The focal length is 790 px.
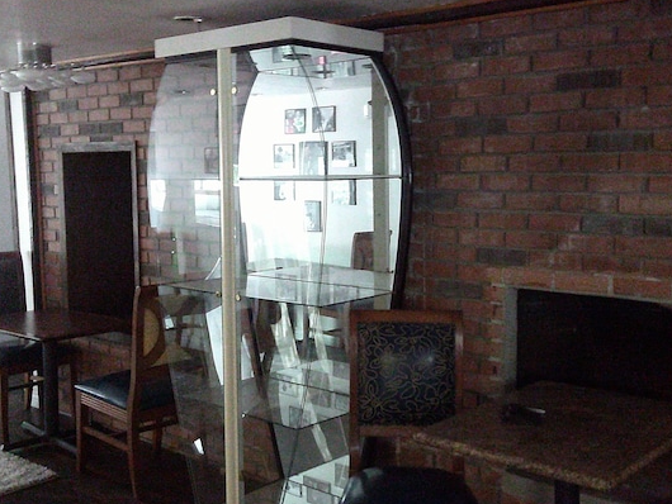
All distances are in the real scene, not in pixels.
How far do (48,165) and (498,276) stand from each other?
323cm

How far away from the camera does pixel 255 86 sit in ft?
9.96

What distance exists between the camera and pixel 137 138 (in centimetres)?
437

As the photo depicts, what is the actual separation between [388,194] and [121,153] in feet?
7.56

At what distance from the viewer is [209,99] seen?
10.1 feet

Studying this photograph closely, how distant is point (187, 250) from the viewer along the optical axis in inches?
131

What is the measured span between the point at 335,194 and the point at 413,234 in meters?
0.39

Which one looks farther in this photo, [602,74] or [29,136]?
[29,136]

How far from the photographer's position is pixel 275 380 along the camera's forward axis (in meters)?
3.22

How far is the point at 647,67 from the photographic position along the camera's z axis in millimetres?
2550

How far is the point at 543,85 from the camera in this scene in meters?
2.80

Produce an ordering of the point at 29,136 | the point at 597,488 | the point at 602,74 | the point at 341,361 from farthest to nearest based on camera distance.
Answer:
the point at 29,136 > the point at 341,361 > the point at 602,74 > the point at 597,488

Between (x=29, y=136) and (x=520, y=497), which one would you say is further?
(x=29, y=136)

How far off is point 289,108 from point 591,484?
5.70ft

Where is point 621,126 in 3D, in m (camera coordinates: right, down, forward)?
(0.96, -0.42, 2.62)

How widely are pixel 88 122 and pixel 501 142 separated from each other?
273 cm

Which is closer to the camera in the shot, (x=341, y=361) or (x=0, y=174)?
(x=341, y=361)

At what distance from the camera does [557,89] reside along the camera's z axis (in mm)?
2766

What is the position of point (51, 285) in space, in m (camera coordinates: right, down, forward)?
(-1.82, 0.21, 5.08)

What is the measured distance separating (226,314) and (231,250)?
0.26m

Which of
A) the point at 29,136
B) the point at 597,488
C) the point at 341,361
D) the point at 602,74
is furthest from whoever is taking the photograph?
the point at 29,136

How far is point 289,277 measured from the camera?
315 centimetres

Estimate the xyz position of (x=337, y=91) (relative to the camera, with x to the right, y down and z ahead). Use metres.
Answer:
(0.01, -0.63, 3.08)
